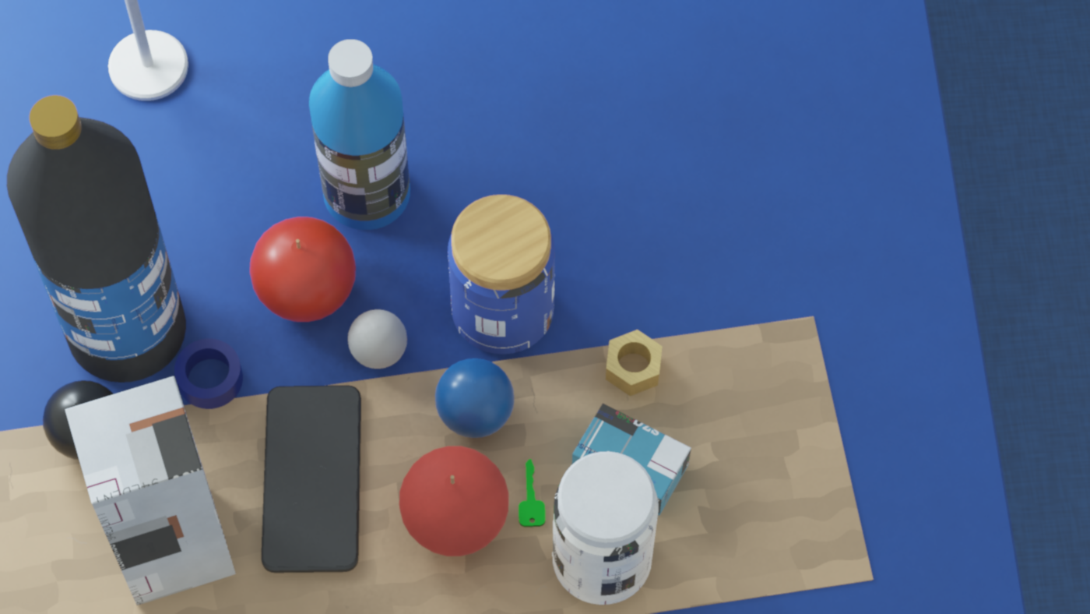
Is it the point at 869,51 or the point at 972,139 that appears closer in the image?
the point at 869,51

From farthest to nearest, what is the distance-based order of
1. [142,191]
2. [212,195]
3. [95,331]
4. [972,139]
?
[972,139], [212,195], [95,331], [142,191]

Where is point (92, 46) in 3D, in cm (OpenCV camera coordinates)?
(-35.3, -20.3, 193.0)

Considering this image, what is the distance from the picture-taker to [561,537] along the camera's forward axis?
1.654 meters

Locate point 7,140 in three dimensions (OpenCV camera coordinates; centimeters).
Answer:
(-41.1, -12.7, 189.3)

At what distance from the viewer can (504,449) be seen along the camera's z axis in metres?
1.785

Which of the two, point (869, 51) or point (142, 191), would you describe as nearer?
point (142, 191)

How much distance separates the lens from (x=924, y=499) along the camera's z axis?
1.771 metres

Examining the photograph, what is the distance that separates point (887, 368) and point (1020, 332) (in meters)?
0.802

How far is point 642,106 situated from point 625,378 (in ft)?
0.789

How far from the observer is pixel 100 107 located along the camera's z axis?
1.906 meters

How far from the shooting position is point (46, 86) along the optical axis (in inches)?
75.38

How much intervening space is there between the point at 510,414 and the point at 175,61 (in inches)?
15.78

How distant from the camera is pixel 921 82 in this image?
1.920 meters

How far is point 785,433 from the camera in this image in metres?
1.791

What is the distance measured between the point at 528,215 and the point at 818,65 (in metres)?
0.321

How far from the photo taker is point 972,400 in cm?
180.5

